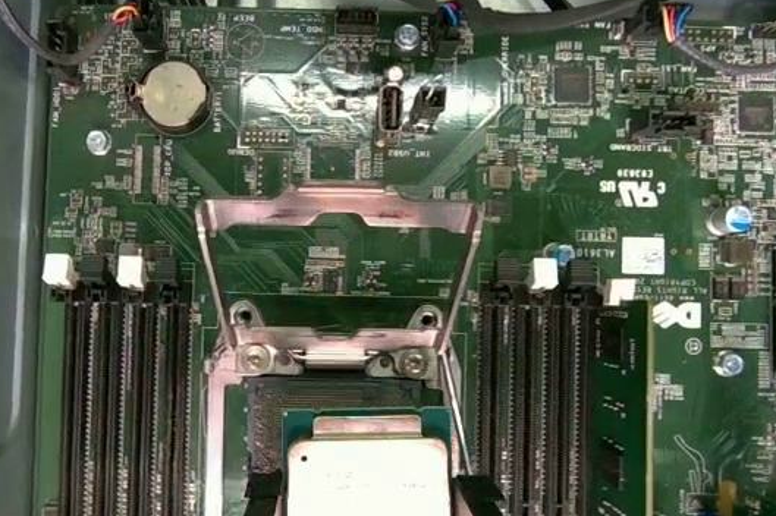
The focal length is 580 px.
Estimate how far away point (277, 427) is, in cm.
17.0
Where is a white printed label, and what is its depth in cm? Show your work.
Location: (643, 252)
Opposite edges: (622, 256), (665, 256)
Apparent size = 665 - 622 = 43 px
Physical size ~ 1.3 cm
Depth = focal length * physical size / apparent size = 580 * 1.3 / 43 = 17.5 cm
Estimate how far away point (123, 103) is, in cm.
17.9
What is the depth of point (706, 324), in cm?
17.7
